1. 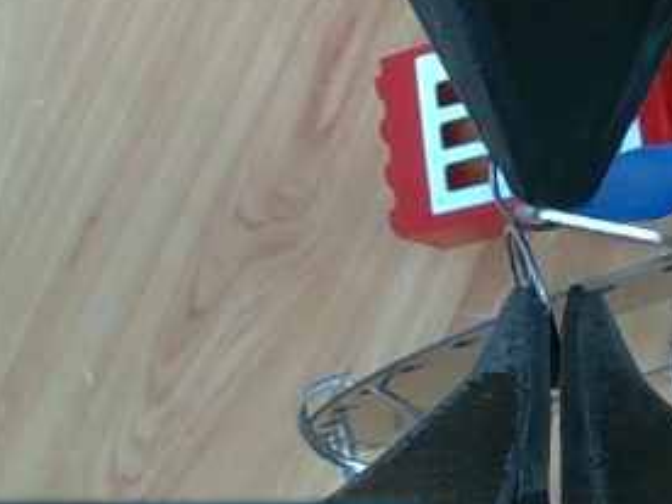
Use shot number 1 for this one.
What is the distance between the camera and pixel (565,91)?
Pixel (565,91) sits about 12.4 cm away.
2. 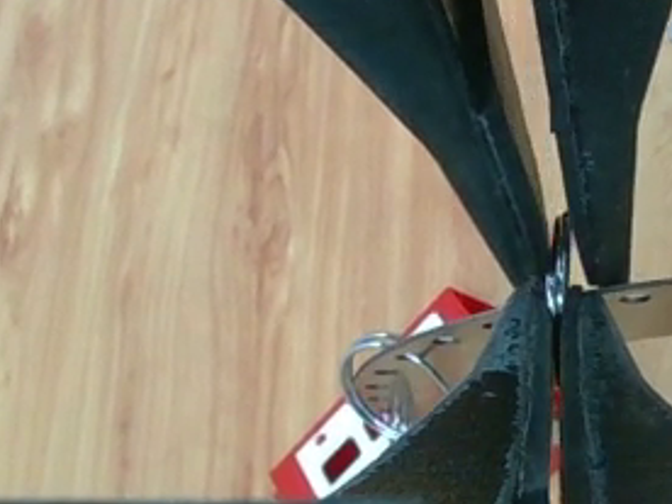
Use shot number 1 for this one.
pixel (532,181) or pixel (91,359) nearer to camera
Pixel (532,181) sits closer.
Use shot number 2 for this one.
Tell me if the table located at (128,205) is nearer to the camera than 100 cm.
Yes.
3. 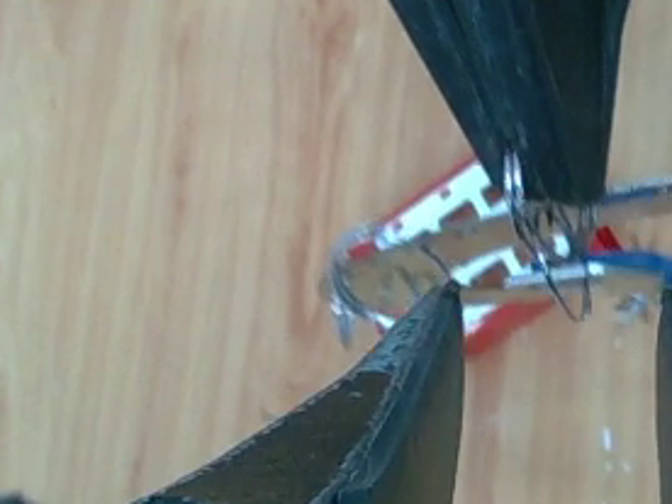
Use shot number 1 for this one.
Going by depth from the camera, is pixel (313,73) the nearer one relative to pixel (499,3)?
No.
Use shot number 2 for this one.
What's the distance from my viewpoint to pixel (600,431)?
It's 9.3 cm away.
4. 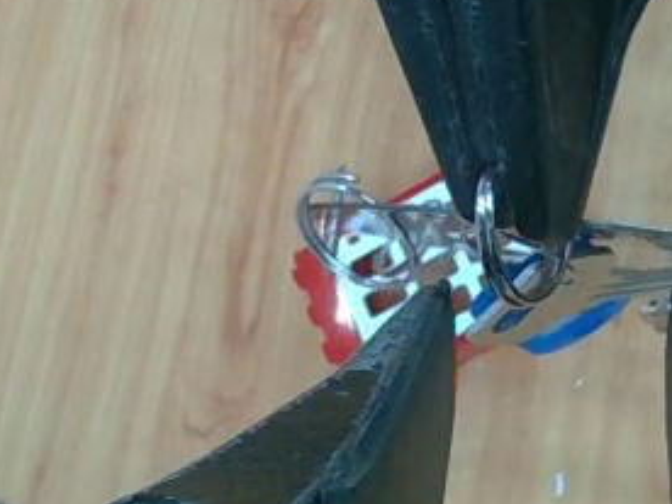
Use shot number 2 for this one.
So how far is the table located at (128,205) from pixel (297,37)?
About 12.2 cm.
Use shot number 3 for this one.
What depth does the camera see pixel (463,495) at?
44.6 cm, roughly.
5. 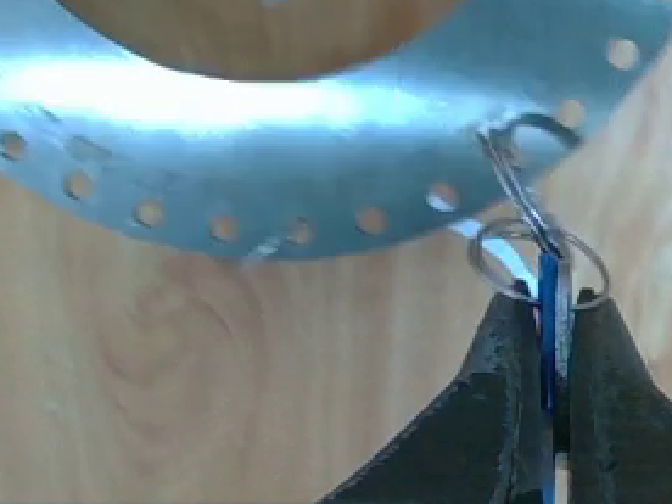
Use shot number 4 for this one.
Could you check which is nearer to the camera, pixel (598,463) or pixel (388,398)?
Pixel (388,398) is nearer the lens.
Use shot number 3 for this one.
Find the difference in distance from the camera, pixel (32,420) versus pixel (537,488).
14.9 cm.
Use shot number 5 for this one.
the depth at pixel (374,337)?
Looks like 20.3 cm.
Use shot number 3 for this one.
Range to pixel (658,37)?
It's 42.0 cm away.
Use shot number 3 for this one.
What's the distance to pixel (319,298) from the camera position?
Its depth is about 49.4 cm.
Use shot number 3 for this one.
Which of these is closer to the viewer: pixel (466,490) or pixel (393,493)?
Looks like pixel (393,493).
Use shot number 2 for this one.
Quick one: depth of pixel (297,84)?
49.4 cm from the camera.
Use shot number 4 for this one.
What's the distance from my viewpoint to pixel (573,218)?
Maybe 13.1 cm.
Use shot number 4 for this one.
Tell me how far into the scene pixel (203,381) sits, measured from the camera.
The camera is 47.1 cm from pixel (203,381).
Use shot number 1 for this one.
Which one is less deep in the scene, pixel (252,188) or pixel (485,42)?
The nearer one is pixel (485,42).
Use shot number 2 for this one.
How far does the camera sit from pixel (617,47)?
Maybe 10.7 cm.
